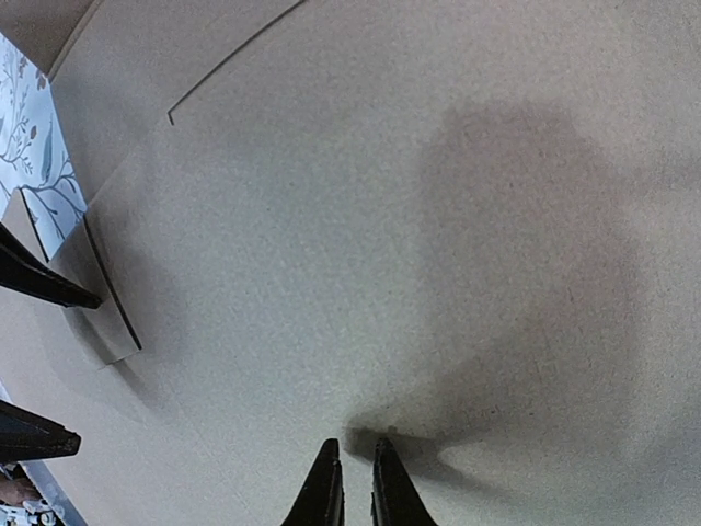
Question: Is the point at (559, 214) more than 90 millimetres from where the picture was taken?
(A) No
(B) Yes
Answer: A

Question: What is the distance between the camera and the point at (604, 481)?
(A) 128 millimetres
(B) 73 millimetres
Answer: B

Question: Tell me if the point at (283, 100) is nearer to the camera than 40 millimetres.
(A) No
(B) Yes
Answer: A

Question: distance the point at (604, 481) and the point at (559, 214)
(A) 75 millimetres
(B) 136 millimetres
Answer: A

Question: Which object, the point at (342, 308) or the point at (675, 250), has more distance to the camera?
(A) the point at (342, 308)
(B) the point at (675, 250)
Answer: A

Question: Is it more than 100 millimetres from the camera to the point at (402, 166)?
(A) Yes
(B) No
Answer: B

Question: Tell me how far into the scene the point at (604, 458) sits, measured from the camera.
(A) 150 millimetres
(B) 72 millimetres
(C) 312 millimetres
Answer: B

